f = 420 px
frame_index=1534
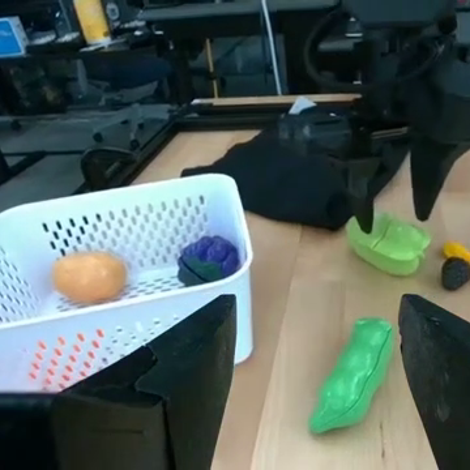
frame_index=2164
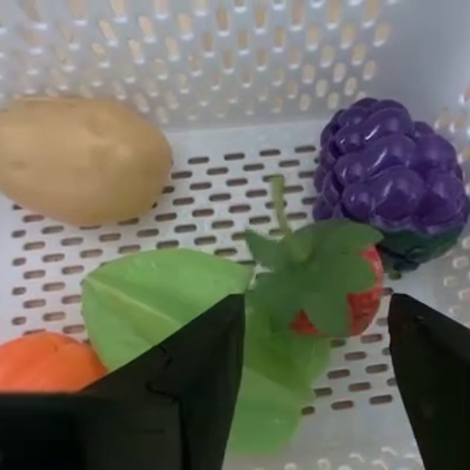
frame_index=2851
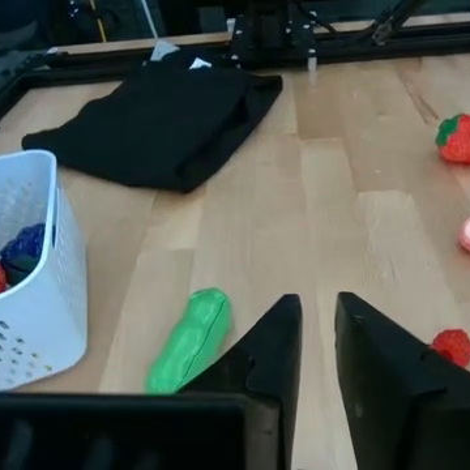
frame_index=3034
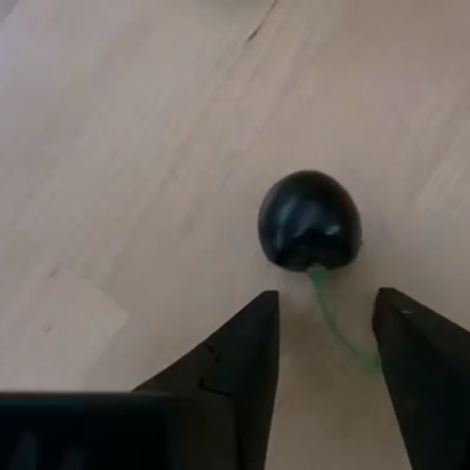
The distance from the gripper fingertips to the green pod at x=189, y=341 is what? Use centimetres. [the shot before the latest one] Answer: 15.7 cm
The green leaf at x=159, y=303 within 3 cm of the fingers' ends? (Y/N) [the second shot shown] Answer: N
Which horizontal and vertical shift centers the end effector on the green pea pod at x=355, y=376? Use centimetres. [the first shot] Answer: Right by 3.4 cm, down by 10.6 cm
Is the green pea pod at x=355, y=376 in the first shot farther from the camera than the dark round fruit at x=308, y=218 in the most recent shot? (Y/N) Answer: Y
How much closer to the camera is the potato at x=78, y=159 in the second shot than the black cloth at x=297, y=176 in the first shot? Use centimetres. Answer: 36.2 cm
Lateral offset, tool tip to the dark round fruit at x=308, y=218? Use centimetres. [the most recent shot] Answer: Left by 0.4 cm
